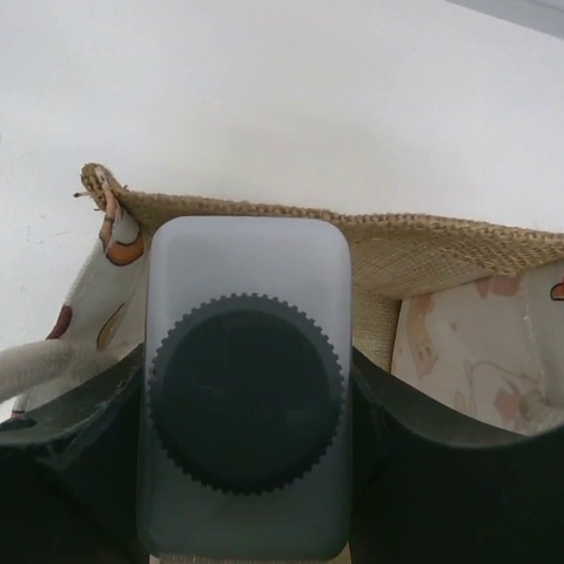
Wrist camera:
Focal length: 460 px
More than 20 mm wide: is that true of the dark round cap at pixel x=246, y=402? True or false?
True

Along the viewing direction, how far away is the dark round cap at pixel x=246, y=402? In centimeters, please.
8.6 cm

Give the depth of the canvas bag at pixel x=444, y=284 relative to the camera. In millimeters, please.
173 mm

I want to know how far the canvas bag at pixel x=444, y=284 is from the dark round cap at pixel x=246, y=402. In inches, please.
4.6 in

